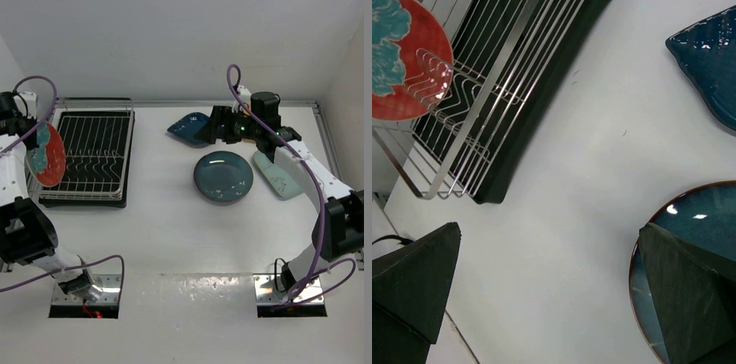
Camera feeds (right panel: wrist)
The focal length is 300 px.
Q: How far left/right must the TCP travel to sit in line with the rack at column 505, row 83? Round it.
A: left by 7 centimetres
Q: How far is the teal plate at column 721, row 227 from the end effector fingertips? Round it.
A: 24 centimetres
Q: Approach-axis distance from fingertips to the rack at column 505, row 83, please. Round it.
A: 33 centimetres
